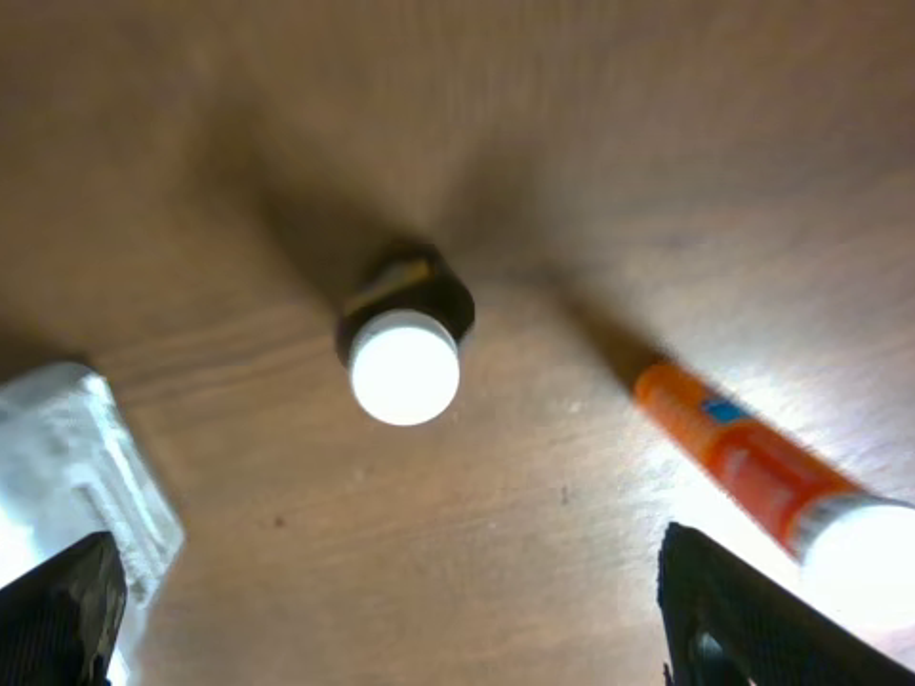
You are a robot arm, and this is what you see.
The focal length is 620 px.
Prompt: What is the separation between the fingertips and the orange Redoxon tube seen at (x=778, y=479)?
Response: Roughly 5.7 inches

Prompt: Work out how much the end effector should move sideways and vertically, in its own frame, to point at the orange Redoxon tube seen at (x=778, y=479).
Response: Right 4.7 inches; down 1.5 inches

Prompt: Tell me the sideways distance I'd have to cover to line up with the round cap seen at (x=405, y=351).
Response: Right 0.4 inches

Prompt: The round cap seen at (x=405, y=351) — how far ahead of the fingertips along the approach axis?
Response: Roughly 3.1 inches

